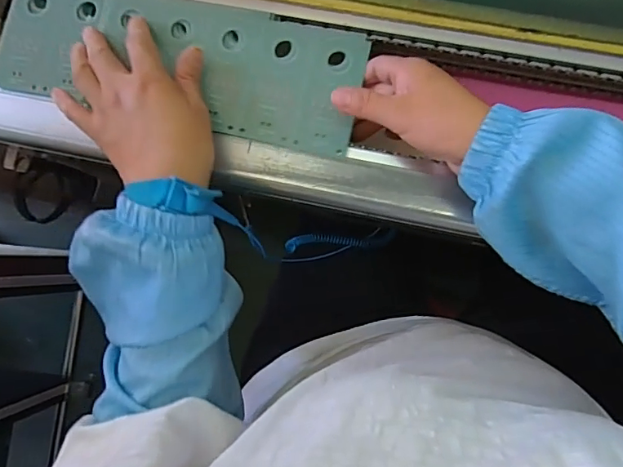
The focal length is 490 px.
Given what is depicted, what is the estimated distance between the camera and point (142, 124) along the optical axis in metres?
0.347

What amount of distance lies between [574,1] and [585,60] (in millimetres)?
51

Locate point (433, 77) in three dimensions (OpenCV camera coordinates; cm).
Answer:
(8.7, -11.1, 32.9)

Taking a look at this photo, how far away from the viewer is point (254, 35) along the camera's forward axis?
0.403 m

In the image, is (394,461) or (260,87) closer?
(394,461)

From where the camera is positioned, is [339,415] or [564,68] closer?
[339,415]

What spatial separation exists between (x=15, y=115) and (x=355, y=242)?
0.352 metres

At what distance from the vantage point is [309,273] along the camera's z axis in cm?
62.9

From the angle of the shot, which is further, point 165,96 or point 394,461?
point 165,96

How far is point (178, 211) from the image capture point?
1.100ft

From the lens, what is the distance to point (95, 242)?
1.132ft

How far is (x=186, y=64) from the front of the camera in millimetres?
378

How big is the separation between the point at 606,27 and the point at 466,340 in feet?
0.939

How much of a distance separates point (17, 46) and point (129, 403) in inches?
12.33

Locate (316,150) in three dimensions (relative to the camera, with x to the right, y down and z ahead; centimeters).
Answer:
(0.5, -6.8, 38.7)

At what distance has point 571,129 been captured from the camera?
0.909ft

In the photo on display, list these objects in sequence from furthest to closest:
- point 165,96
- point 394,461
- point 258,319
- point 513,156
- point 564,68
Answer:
point 258,319
point 564,68
point 165,96
point 513,156
point 394,461

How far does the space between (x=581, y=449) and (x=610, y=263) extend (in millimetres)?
110

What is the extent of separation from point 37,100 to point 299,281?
347 mm

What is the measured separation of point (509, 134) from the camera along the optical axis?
0.961 feet

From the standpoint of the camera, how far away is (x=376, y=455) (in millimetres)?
259

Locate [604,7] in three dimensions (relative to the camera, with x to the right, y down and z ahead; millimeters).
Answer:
(242, -187, 373)

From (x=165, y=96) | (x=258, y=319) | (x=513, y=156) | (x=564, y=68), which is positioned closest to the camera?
(x=513, y=156)
